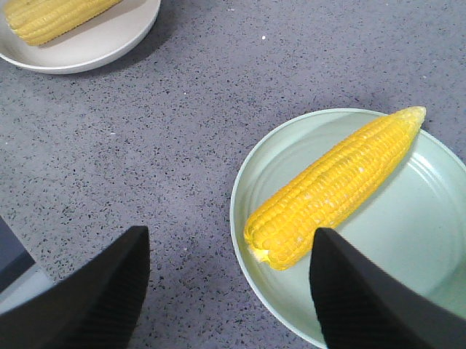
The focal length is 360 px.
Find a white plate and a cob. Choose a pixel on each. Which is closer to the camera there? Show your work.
White plate: at (408, 228), depth ≈ 28.9 cm
Cob: at (325, 193), depth ≈ 25.7 cm
Depths: 25.7 < 28.9
Closer to the camera: cob
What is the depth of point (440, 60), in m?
0.373
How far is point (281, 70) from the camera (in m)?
0.375
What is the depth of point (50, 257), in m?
0.293
